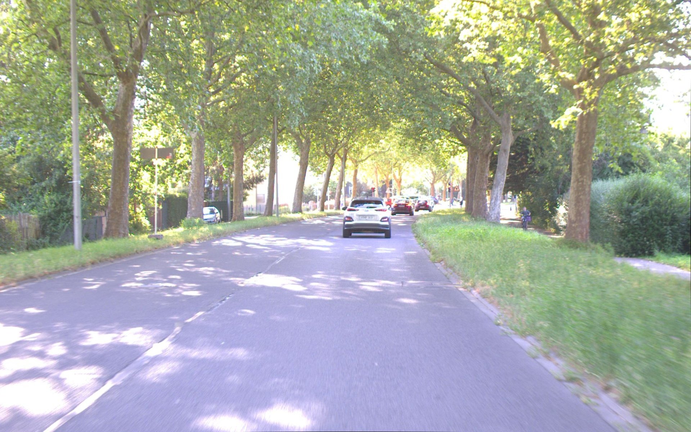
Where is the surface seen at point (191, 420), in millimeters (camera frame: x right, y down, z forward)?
(-1024, 1401, 8327)

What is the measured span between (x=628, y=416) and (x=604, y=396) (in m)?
0.80

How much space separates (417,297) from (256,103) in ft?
142

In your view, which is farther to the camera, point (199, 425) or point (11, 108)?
point (11, 108)

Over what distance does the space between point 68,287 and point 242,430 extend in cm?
1205

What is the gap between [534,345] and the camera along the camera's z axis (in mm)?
12708

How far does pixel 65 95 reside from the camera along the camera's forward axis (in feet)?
136

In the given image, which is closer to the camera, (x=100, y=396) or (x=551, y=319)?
(x=100, y=396)

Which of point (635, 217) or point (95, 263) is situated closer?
point (95, 263)

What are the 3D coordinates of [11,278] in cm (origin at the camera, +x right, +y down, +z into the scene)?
(-543, 109, 2019)

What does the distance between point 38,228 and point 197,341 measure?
40.6 m

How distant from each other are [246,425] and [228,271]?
1627 cm

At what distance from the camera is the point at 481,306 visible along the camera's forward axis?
56.3ft

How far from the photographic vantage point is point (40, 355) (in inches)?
455

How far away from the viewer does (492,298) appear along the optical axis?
18260 mm

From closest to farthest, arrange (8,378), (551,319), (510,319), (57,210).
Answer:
(8,378)
(551,319)
(510,319)
(57,210)

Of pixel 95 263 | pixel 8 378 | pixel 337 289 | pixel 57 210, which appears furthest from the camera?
pixel 57 210

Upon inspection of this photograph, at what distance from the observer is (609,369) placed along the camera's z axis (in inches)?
390

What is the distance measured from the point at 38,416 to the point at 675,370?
4369mm

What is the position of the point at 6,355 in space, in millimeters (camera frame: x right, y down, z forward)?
(-3158, 1337, 11573)

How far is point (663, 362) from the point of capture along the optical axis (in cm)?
797

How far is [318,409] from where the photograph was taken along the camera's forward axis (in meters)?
8.77

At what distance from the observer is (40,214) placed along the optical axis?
5192 centimetres
